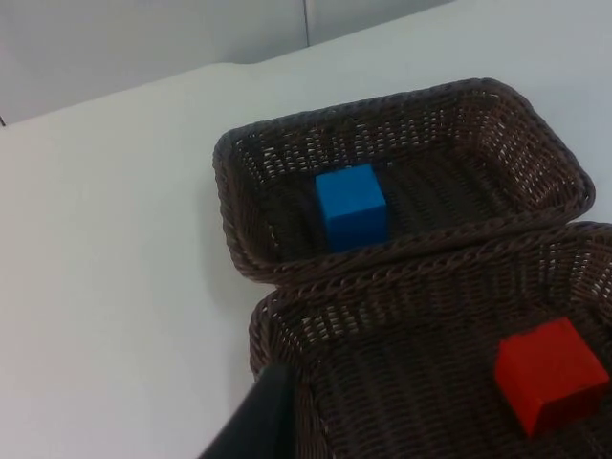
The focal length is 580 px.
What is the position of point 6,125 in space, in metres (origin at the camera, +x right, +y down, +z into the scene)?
(-0.356, -0.135, 0.695)

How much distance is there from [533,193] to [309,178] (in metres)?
0.20

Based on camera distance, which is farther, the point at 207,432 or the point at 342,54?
the point at 342,54

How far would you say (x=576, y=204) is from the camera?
0.46 m

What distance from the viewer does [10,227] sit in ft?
1.90

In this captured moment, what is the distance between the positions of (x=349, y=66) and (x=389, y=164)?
20.6 centimetres

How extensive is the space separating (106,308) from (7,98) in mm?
328

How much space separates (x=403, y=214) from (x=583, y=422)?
0.729 feet

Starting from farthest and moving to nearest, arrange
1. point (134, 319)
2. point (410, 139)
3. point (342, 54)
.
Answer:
point (342, 54)
point (410, 139)
point (134, 319)

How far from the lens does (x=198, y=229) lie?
0.56m

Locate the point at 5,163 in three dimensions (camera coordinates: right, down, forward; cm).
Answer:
(-33.3, -8.5, 64.9)

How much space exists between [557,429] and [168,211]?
1.265ft

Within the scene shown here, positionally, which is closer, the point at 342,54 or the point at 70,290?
the point at 70,290

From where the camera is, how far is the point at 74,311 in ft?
1.64

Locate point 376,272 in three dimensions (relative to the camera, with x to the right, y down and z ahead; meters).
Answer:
(0.049, 0.023, 0.433)

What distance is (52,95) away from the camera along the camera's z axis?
2.278 feet

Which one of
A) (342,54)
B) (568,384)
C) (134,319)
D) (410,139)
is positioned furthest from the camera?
(342,54)

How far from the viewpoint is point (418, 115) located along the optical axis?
1.865 feet

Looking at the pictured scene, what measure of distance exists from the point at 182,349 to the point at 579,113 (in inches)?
18.77

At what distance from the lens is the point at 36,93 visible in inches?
26.96

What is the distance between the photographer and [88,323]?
1.612 feet

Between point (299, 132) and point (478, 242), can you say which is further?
point (299, 132)

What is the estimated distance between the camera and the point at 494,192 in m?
0.55
